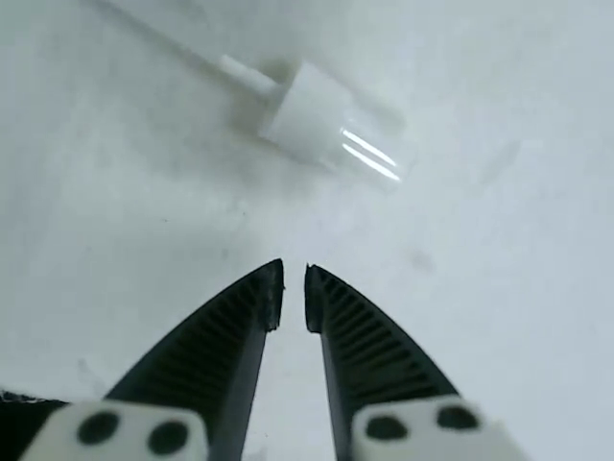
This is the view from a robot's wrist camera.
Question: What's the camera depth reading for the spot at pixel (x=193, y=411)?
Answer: roughly 3.1 inches

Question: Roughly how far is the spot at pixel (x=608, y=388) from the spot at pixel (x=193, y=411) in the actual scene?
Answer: roughly 8.4 inches

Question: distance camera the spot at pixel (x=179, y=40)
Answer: roughly 5.0 inches

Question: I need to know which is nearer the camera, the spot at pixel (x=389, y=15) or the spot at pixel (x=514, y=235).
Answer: the spot at pixel (x=389, y=15)

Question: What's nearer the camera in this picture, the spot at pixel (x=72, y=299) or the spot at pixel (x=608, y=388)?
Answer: the spot at pixel (x=72, y=299)

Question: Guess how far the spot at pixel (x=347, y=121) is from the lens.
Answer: roughly 4.8 inches

